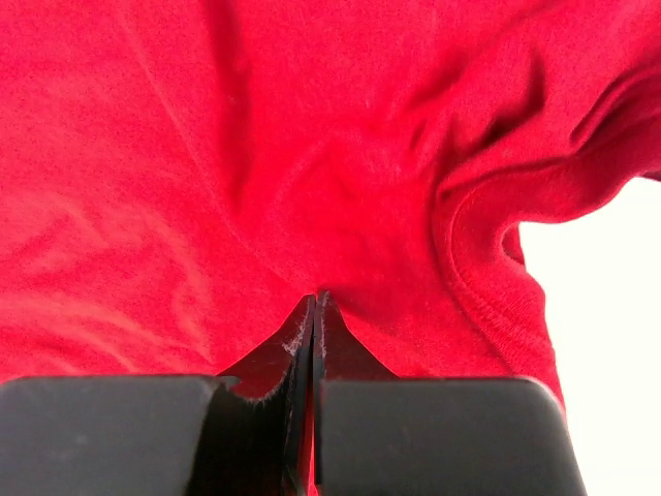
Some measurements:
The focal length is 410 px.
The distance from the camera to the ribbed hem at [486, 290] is 14.7 cm.
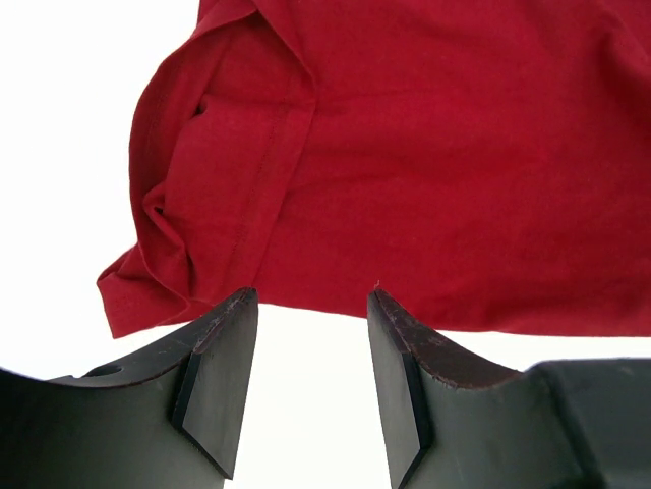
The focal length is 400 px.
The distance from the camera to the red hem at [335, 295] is 29.5 cm.
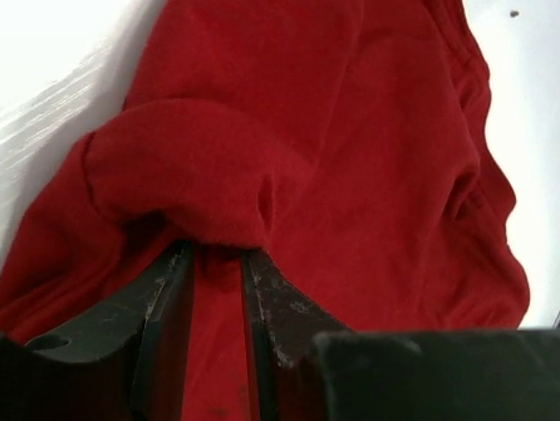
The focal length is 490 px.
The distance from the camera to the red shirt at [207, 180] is 12.8 cm.
